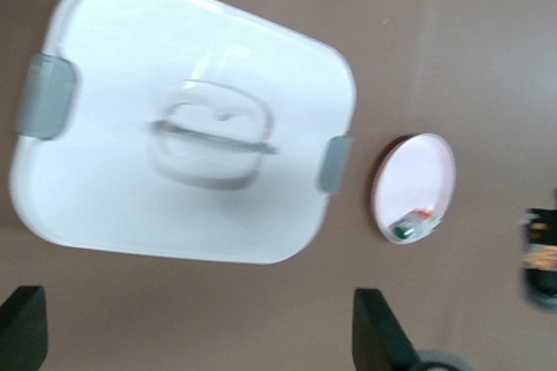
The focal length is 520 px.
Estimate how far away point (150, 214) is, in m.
0.47
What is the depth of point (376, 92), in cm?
79.6
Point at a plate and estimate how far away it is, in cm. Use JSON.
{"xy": [413, 180], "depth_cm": 85.3}
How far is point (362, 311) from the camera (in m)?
0.14
